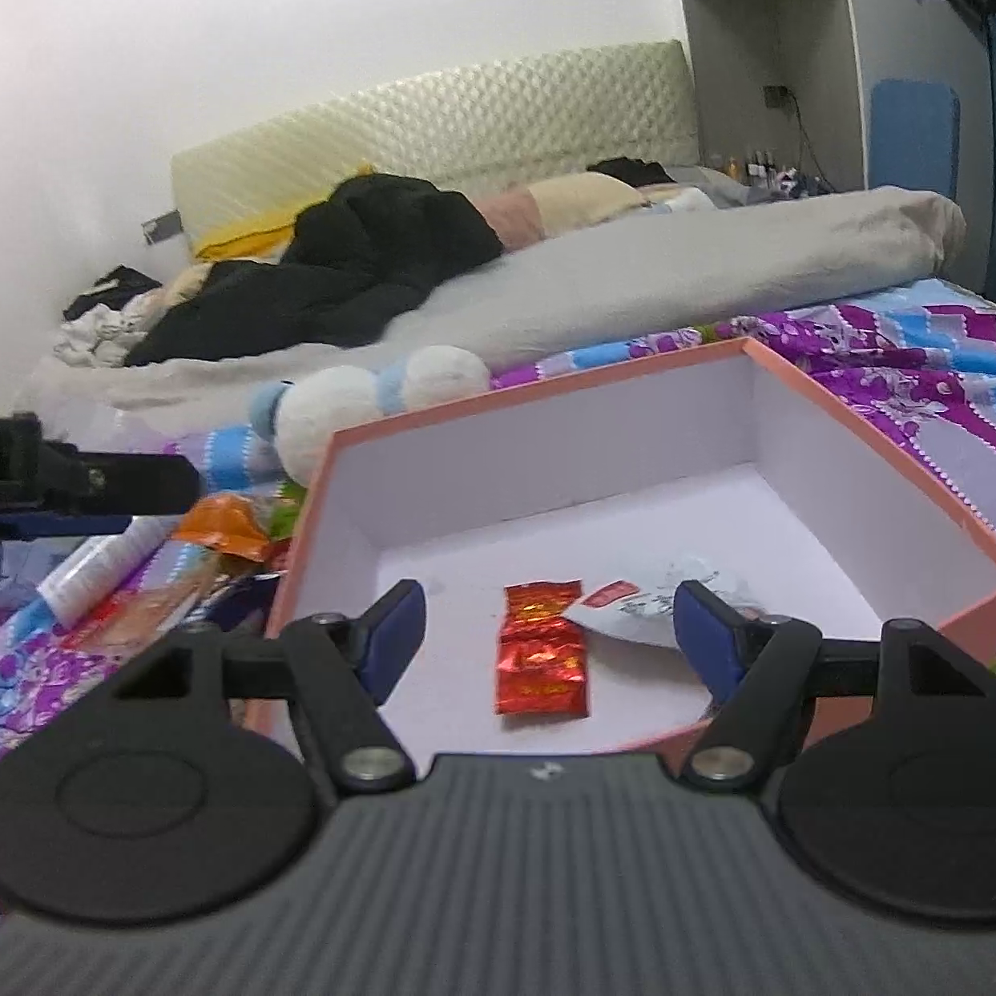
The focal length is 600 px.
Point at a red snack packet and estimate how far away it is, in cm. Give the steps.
Pixel: (542, 660)
Opposite edges: (496, 651), (587, 649)
Apparent span = sqrt((587 - 496)^2 + (651 - 649)^2) = 91 px
Real span: about 5.6 cm
Depth = focal length * real span / apparent span = 600 * 5.6 / 91 = 36.9 cm
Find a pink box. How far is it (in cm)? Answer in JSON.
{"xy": [893, 468], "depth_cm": 29.0}
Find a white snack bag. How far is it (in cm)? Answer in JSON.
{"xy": [633, 616], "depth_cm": 31.8}
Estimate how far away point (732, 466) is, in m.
0.495
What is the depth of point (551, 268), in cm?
86.0
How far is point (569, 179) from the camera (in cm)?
122.6
